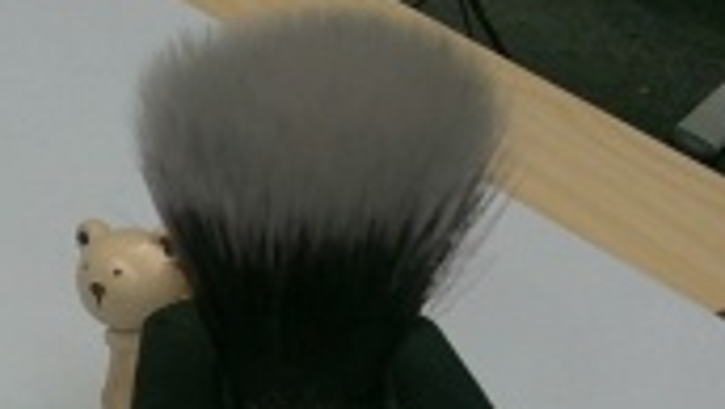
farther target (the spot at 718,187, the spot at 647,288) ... The spot at 718,187
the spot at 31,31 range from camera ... 42.4 centimeters
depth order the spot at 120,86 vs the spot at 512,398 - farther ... The spot at 120,86
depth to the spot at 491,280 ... 35.5 centimeters
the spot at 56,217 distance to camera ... 34.7 centimeters
